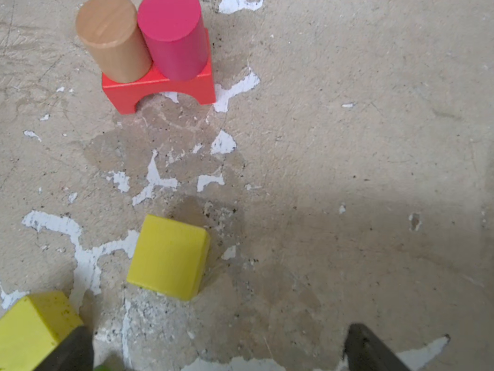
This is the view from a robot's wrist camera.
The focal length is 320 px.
Input: If you nudge a selection box from the yellow block near (23, 336) to the red block near (123, 94) on this image using arrow keys, do you press right or left?
A: left
B: right
Output: B: right
Input: If the hand sits mid-frame, which side of it, left or right, has more room to spare because of the yellow block near (23, 336)?
A: left
B: right
Output: B: right
Input: Which direction in the camera image, right or left, would you advise sending the gripper so it ends up farther from the red block near (123, 94)?
A: right
B: left
Output: A: right
Input: If the screen darkens row by row starting at the top, which of the red block near (123, 94) or the yellow block near (23, 336) goes dark first?
A: the yellow block
B: the red block
Output: B: the red block
